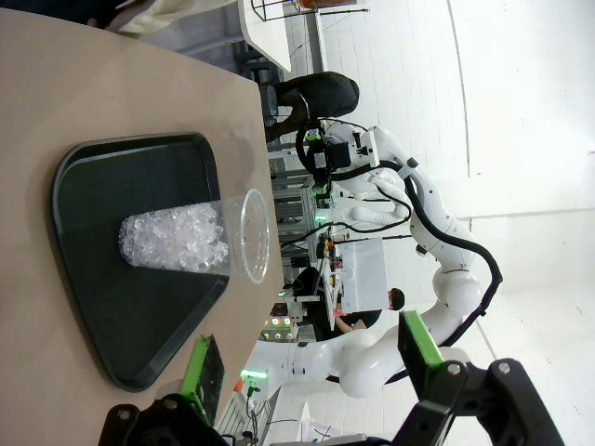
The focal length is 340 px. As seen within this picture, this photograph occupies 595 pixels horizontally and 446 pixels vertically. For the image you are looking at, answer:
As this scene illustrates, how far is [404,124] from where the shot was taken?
3757 millimetres

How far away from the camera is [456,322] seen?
0.740 metres

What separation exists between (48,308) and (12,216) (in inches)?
3.27

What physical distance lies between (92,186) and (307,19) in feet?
10.868

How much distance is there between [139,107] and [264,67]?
303.9cm

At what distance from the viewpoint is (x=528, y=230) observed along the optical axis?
149.28 inches

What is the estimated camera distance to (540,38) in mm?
3022

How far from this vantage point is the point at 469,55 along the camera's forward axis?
332.9 centimetres

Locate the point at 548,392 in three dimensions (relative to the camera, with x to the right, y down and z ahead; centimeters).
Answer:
(226.0, 147.9, 218.5)

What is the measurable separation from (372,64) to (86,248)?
399.7 centimetres

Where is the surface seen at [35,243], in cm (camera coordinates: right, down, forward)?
(-21.6, 1.2, 21.6)

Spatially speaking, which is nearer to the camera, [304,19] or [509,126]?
[304,19]

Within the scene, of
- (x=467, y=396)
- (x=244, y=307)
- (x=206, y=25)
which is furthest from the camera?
(x=206, y=25)

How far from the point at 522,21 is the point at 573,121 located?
4.816 feet

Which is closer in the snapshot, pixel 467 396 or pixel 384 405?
pixel 467 396

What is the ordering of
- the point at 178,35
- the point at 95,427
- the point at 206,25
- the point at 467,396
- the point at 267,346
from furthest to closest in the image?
the point at 206,25, the point at 178,35, the point at 267,346, the point at 95,427, the point at 467,396

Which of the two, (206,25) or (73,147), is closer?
(73,147)

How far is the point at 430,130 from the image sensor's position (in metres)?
3.719

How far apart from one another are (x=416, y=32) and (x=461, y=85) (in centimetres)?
84.2

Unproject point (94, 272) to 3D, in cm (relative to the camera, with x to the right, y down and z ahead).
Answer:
(-20.0, 4.2, 28.5)

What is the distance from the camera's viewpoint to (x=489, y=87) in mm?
3404

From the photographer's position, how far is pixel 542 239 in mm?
3759

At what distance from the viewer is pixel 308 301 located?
9.345 ft
